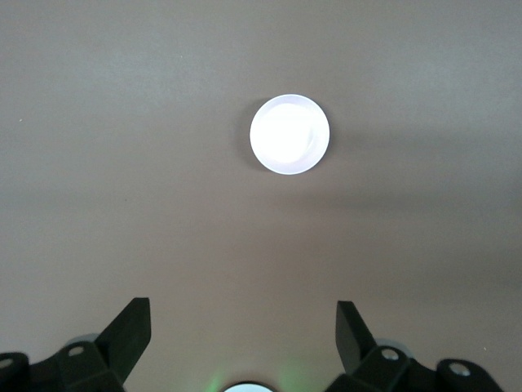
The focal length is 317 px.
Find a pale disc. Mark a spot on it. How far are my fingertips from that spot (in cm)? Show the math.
Where the fingertips would meet: pixel (243, 319), depth ≈ 16.4 cm
Pale disc: pixel (290, 134), depth ≈ 51.3 cm
Ahead = object depth - fingertip depth = 51.3 - 16.4 = 34.9 cm
Right of the fingertips ≈ 5.4 cm
Down from the fingertips ≈ -16.8 cm
Total distance = sqrt(ahead^2 + right^2 + down^2) = sqrt(34.9^2 + 5.4^2 + (-16.8)^2) = 39.1 cm
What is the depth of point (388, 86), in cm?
50.1
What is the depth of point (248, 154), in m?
0.533
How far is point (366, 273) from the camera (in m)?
0.589
